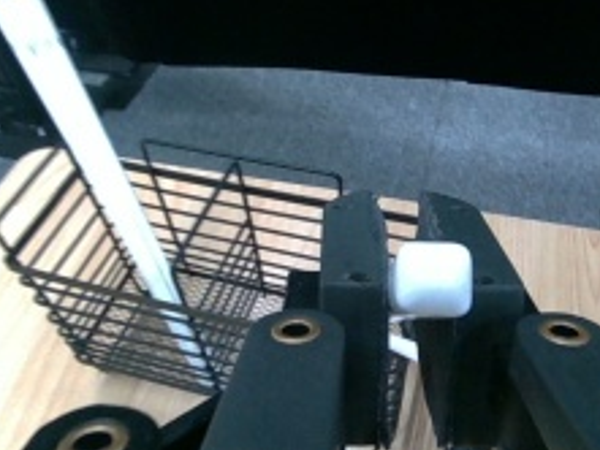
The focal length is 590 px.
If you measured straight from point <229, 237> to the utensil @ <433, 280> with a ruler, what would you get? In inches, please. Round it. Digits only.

15

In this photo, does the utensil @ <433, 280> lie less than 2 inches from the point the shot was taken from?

no

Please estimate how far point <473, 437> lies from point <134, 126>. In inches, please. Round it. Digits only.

64

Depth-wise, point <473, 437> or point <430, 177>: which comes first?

point <473, 437>

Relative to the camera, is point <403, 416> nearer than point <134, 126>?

yes

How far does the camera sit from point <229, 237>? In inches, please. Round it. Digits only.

18

